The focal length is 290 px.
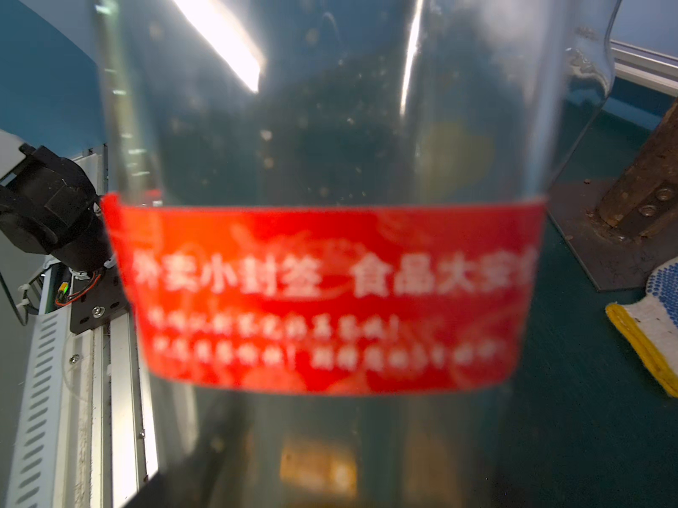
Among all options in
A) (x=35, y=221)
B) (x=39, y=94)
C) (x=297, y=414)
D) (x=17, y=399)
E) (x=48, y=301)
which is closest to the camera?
(x=297, y=414)

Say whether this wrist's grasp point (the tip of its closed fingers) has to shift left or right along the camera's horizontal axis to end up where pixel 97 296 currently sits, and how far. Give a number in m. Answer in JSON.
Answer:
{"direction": "left", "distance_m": 0.300}

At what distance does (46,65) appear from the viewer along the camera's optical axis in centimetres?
43.0

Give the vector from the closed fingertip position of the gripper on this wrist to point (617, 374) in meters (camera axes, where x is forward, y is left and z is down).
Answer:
(0.176, -0.250, 0.054)

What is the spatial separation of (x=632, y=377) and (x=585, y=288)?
82mm

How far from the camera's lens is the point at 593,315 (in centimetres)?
30.3

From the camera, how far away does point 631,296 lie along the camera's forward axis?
309 mm

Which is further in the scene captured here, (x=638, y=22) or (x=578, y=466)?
(x=638, y=22)

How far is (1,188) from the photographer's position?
246 mm

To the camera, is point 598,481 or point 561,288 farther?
point 561,288

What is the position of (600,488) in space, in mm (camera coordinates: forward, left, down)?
(234, -193, 162)

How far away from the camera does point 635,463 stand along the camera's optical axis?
24.0cm

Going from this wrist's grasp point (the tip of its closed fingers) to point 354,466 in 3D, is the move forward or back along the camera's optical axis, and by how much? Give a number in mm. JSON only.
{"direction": "back", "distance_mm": 33}

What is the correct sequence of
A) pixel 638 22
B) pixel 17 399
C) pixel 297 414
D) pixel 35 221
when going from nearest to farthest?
pixel 297 414 < pixel 35 221 < pixel 17 399 < pixel 638 22

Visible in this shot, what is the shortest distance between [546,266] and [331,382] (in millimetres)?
354

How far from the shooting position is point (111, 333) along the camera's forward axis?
1.084ft

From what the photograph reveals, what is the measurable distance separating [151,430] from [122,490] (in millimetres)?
43

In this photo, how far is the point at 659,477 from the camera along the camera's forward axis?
0.236 meters

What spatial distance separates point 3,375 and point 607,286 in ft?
2.196

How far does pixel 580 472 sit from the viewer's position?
23.9cm

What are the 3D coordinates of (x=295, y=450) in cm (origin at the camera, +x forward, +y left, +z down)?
(6.8, 1.0, 4.2)

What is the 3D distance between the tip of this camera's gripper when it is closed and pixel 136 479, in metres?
0.277

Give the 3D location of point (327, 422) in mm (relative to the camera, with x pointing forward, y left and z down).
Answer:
(69, 3, 37)

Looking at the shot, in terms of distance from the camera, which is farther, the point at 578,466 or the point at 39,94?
the point at 39,94

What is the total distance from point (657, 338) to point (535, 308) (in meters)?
0.089

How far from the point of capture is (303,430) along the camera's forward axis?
2.91 inches

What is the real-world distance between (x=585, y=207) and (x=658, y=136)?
11.1 centimetres
